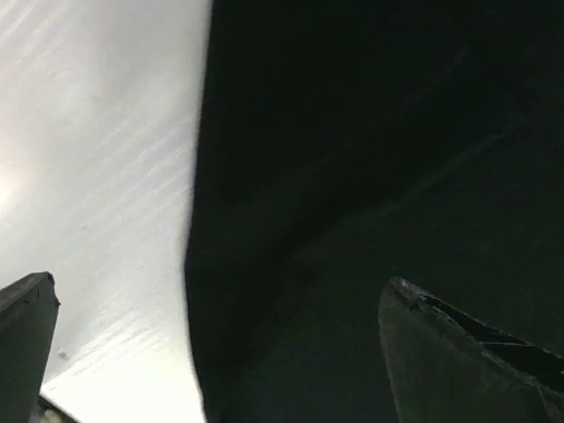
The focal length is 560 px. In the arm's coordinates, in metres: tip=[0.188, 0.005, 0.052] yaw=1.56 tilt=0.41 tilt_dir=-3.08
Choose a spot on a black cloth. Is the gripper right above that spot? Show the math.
Black cloth: pixel (475, 131)
Where the gripper would land: (215, 220)
Gap right in the picture ≈ 0.079 m
Gap up in the picture ≈ 0.034 m
Picture right, in the arm's axes = (cos(yaw), sin(yaw)) = (cos(1.56), sin(1.56)) = (0.011, 1.000)
Picture up, in the arm's axes = (-sin(yaw), cos(yaw)) = (-1.000, 0.011)
Move = gap right × picture right + gap up × picture up = 0.079 × (0.011, 1.000) + 0.034 × (-1.000, 0.011) = (-0.033, 0.079) m
Goal = tip + move = (0.188, 0.005) + (-0.033, 0.079) = (0.155, 0.084) m
Length of the move = √((-0.033)² + 0.079²) = 0.086 m
Lined up (within 0.02 m)? 0.086 ≥ 0.02, so no
